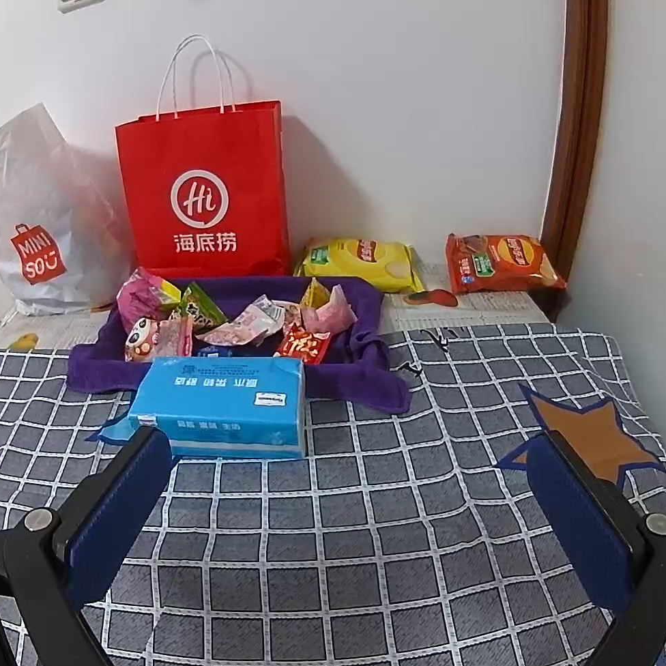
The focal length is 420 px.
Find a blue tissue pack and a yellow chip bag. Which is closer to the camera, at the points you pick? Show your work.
Blue tissue pack: pixel (222, 407), depth ~ 33.7 cm
Yellow chip bag: pixel (362, 261), depth ~ 62.2 cm
Comparison: 33.7 < 62.2
Answer: blue tissue pack
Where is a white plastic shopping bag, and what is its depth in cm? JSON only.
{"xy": [35, 219], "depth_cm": 46.2}
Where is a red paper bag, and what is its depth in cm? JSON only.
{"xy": [205, 188], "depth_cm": 52.2}
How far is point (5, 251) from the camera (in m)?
0.492
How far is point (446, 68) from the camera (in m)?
0.552
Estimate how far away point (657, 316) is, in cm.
45.4
